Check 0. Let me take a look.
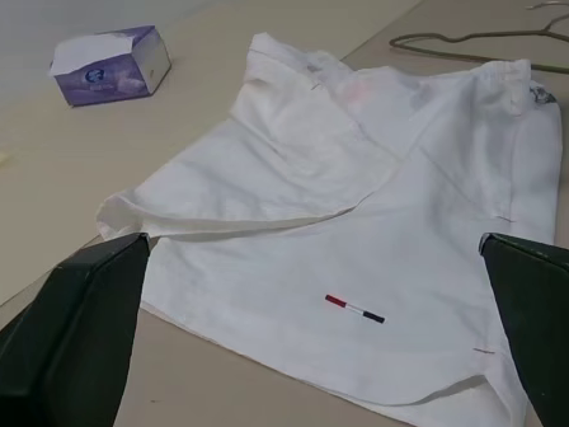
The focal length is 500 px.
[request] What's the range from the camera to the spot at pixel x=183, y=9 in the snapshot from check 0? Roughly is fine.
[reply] 82 cm
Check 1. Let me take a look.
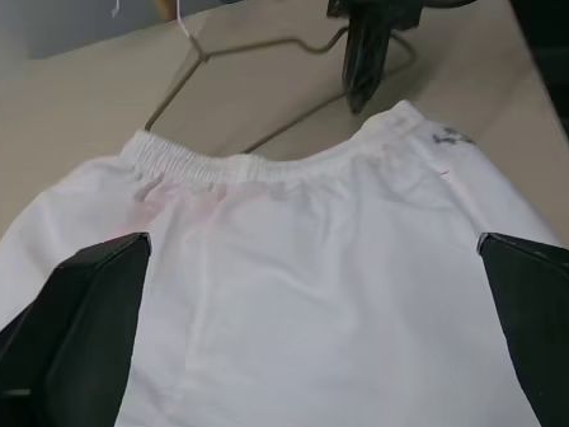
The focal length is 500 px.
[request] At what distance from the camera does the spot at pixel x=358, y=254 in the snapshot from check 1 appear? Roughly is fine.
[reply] 28 cm
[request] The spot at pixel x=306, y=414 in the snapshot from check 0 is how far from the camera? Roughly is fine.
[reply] 24 cm
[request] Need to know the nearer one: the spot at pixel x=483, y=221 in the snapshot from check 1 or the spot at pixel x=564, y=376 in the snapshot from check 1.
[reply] the spot at pixel x=564, y=376 in the snapshot from check 1
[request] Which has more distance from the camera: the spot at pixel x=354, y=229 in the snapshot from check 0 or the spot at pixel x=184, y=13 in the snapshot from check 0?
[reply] the spot at pixel x=184, y=13 in the snapshot from check 0
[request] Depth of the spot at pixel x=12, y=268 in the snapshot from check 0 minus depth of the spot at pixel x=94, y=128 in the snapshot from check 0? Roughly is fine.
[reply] -17 cm
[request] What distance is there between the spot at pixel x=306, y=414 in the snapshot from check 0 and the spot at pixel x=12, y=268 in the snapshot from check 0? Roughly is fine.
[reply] 27 cm
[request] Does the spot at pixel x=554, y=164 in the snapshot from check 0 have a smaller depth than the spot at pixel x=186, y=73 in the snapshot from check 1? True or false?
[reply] true
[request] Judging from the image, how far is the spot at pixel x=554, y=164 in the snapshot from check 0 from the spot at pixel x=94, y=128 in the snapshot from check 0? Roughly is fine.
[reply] 45 cm
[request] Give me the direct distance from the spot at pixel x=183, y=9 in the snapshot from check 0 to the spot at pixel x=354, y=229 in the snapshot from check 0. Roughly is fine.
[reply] 63 cm
